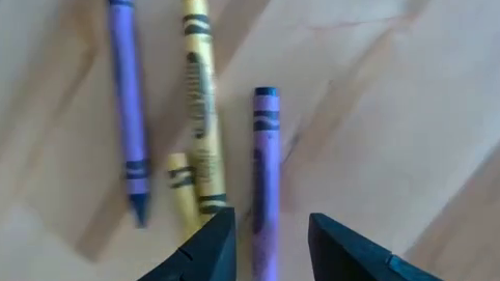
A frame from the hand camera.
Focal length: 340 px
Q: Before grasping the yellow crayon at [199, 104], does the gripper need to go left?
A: Yes
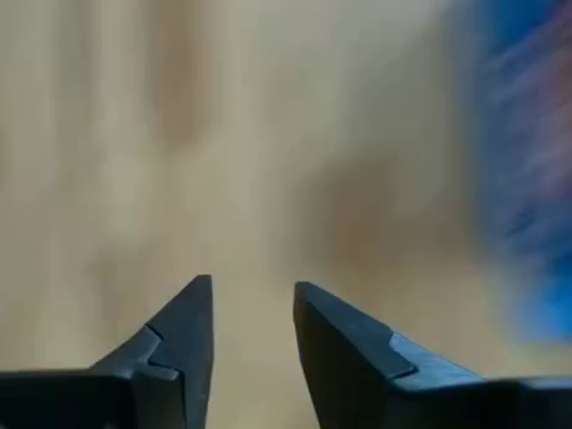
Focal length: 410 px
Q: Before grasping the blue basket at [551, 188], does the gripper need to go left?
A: No
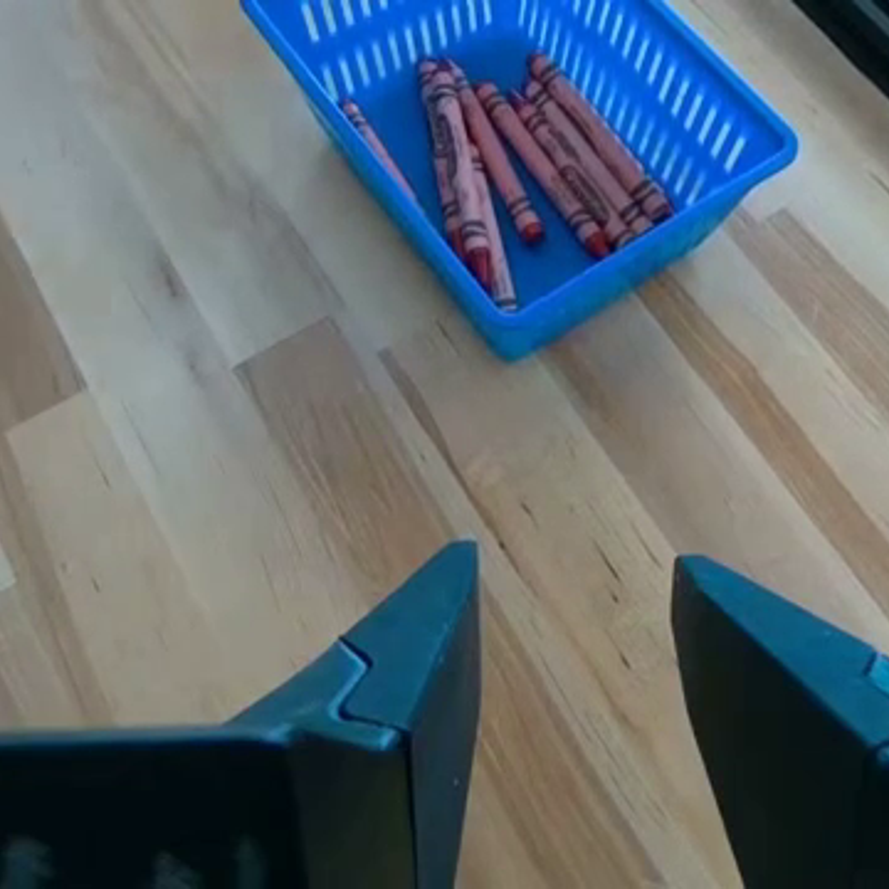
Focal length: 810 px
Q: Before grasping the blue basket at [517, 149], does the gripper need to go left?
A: Yes
